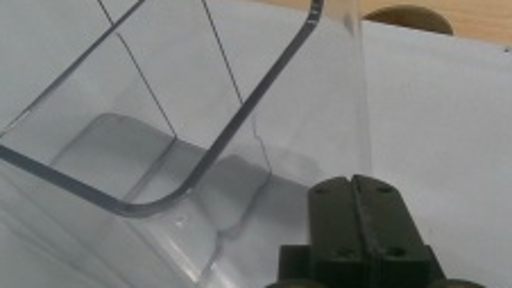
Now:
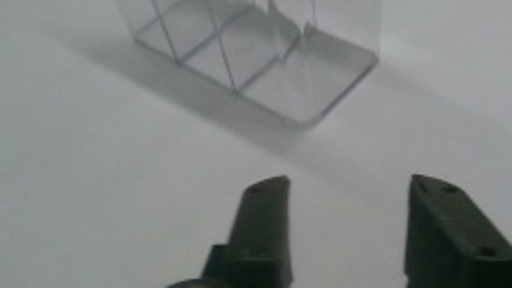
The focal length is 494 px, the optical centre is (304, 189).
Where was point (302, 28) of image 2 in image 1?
moved
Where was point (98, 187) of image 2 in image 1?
out of view
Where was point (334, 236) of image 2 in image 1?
out of view
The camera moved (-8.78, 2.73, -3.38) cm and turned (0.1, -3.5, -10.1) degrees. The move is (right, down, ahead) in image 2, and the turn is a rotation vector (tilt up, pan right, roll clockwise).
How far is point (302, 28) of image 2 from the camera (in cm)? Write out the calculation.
Same point in image 1: it moved, so can't triangulate
Depth ~ 17.4 cm
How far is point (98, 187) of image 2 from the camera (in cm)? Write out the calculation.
Same point in image 1: out of view, so can't triangulate
Depth ~ 20.8 cm
